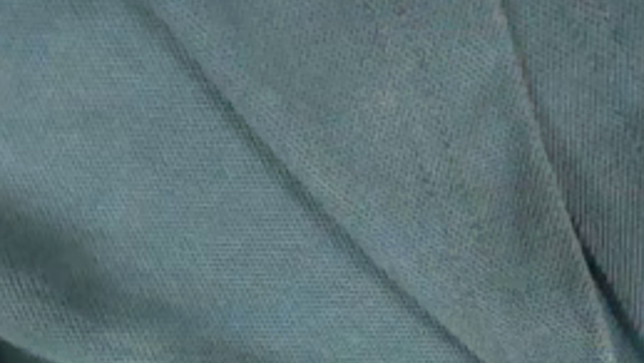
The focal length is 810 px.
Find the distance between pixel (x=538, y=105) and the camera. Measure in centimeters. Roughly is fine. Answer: It's about 15 cm away.
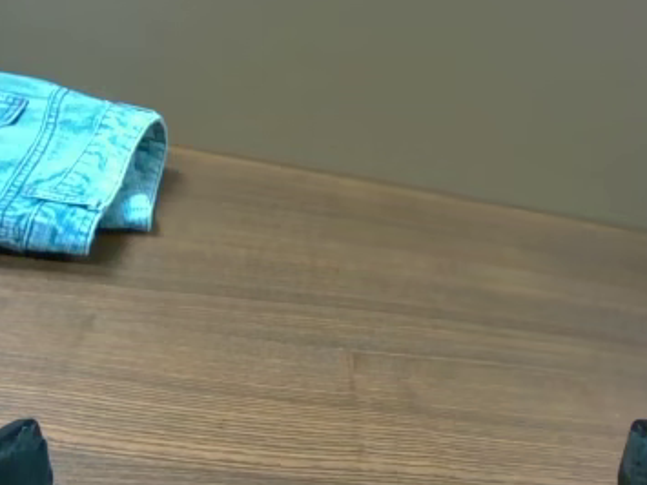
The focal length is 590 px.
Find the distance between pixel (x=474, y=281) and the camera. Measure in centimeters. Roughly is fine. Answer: It's about 50 cm away.
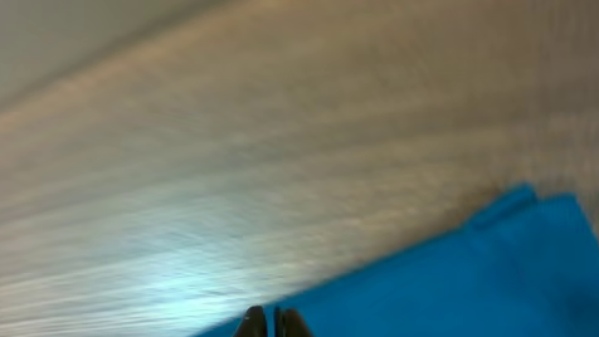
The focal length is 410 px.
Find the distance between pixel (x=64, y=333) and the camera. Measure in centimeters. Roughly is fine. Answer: It's about 24 cm away.
